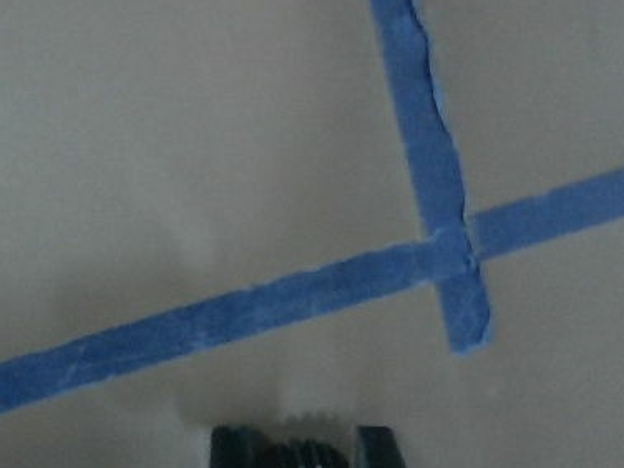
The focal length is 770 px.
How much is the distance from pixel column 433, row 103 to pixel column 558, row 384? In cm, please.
Approx. 6.6 centimetres

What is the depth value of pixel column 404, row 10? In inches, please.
Approx. 5.5 inches

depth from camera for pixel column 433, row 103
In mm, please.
Approx. 146 millimetres

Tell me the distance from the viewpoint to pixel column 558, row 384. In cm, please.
Approx. 16.7 centimetres

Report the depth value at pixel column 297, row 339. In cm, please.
Approx. 15.3 centimetres

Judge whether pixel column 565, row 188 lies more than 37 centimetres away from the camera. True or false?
False

